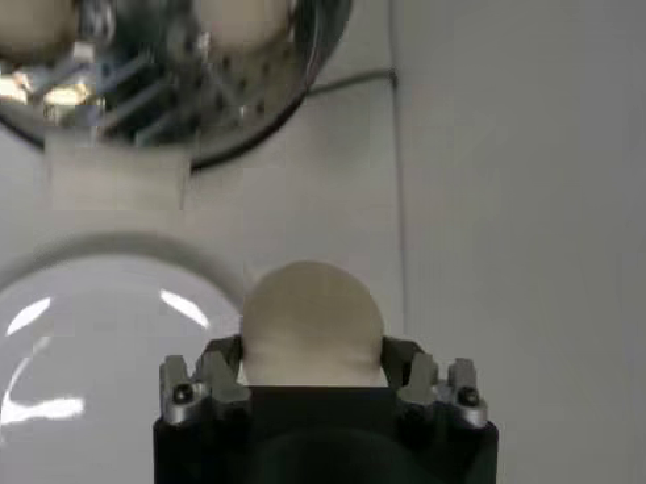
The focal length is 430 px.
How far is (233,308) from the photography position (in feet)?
1.470

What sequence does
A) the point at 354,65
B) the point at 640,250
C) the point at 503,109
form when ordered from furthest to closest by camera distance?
the point at 354,65 → the point at 503,109 → the point at 640,250

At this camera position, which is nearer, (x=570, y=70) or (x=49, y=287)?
(x=570, y=70)

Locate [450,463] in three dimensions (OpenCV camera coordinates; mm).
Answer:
(39, 69, 136)

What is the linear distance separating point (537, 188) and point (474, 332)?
150 millimetres

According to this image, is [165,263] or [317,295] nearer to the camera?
[317,295]

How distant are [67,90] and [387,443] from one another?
315mm

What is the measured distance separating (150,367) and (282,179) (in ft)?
0.811

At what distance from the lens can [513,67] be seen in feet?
1.252

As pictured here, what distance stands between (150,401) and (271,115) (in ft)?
1.019

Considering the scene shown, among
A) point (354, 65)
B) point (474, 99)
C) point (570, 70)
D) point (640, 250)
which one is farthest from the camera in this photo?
point (354, 65)

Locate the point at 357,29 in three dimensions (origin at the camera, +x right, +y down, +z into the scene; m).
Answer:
(0.041, -0.264, 0.541)

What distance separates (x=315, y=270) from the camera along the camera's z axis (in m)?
0.223

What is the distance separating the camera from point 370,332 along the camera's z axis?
0.213 meters

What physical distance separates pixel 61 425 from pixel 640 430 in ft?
1.546

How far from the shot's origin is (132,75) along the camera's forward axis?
315 mm

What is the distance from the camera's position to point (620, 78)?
298 millimetres

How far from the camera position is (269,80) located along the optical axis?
34.1 centimetres

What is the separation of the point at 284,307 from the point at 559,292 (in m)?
0.235

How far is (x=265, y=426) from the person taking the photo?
5.58 inches

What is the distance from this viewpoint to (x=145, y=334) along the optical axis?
42.9 centimetres

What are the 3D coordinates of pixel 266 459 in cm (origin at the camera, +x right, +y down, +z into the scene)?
(-1.7, 6.4, 12.6)

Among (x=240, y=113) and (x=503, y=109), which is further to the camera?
(x=503, y=109)
